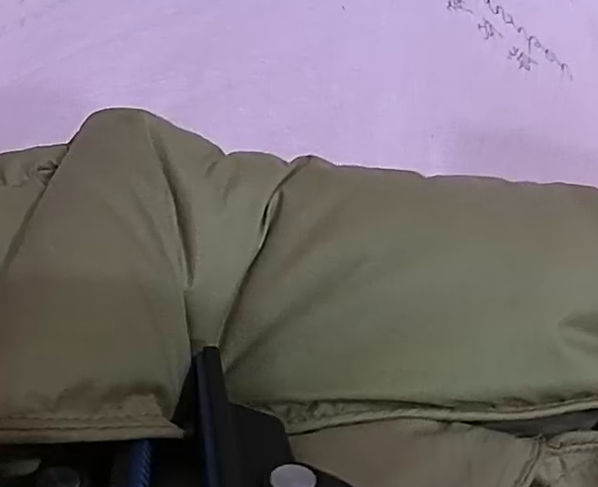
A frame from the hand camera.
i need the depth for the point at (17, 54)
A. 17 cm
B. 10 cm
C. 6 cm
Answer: A.
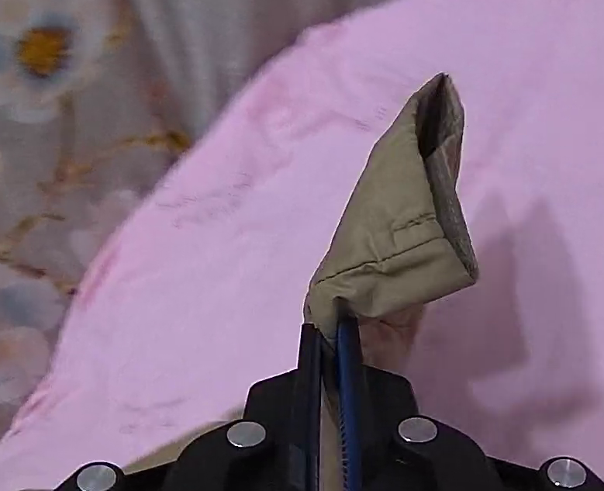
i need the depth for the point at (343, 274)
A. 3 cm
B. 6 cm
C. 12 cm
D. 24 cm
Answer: C.
